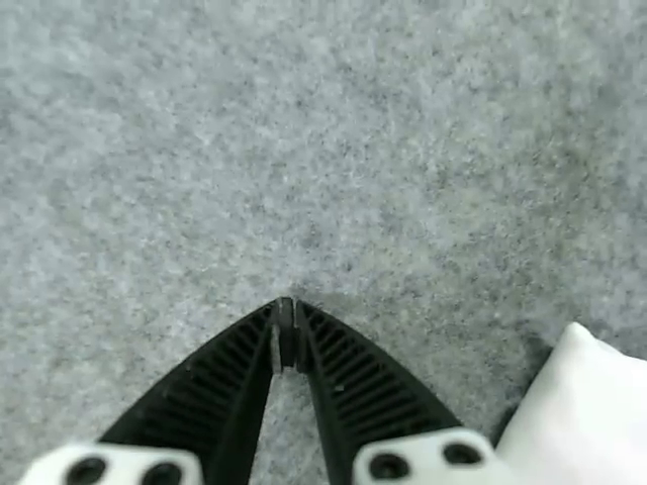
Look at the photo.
Straight-line distance, pixel (630, 385) to pixel (294, 421) in cm? No need to be exact.
9 cm.
i need the depth for pixel (122, 234)
I need it in cm. No need to be exact.
12 cm.
How far into the scene is pixel (292, 115), counting from the camera in cm? No need to be exact.
12 cm.
What distance is pixel (633, 208) from the camera at in cm? No need to be exact.
13 cm.
Report the depth value at pixel (594, 279). I need it in cm. No need to be exact.
13 cm.
From this vantage point, how far off is pixel (294, 421) in cm? No need to be exact.
13 cm.
